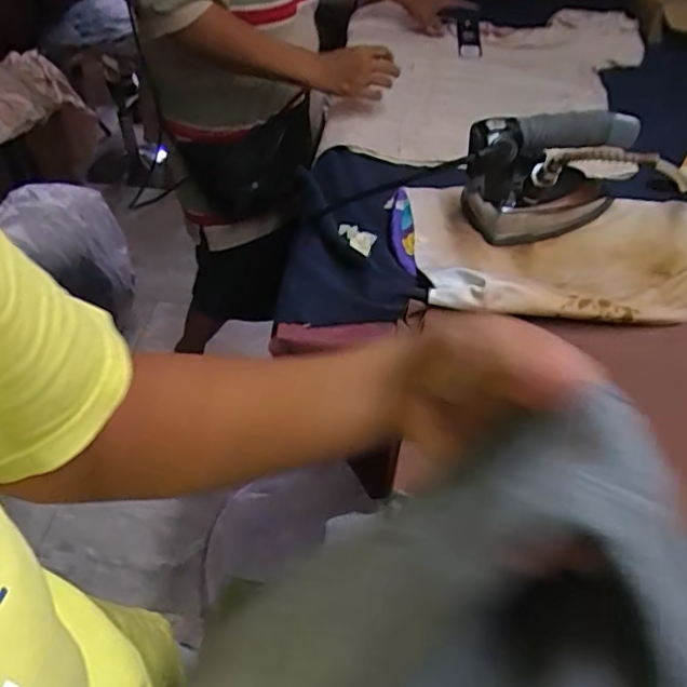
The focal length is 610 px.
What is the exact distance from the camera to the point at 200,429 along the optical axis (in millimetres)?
323

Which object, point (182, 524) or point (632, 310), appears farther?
point (182, 524)

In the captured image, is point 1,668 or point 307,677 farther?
point 307,677

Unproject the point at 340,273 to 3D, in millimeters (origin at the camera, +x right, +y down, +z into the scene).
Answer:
(-3, -83, 718)

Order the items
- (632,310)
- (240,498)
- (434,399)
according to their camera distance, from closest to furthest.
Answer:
(434,399)
(632,310)
(240,498)

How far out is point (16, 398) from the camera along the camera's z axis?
0.770ft

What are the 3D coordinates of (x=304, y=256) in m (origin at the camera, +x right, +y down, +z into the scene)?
(-0.049, -0.109, 0.758)

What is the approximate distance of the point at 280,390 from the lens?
31.1 centimetres

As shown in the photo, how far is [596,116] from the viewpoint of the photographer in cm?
72.2

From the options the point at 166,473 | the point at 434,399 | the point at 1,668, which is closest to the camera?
the point at 1,668

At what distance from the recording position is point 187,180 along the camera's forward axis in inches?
46.06

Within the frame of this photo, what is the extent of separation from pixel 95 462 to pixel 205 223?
94.3cm

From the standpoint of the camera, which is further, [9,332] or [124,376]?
[124,376]

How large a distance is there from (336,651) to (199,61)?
1.123 meters

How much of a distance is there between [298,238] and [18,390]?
588 millimetres

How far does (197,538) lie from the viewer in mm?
1353

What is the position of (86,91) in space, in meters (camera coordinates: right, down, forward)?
(-1.055, -1.038, 2.491)

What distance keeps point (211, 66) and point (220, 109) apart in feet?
0.359

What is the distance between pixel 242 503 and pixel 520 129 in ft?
3.036

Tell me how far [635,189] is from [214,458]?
844 millimetres

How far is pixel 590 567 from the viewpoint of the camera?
16.3 cm

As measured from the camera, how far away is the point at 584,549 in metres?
0.158

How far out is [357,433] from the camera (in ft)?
0.975
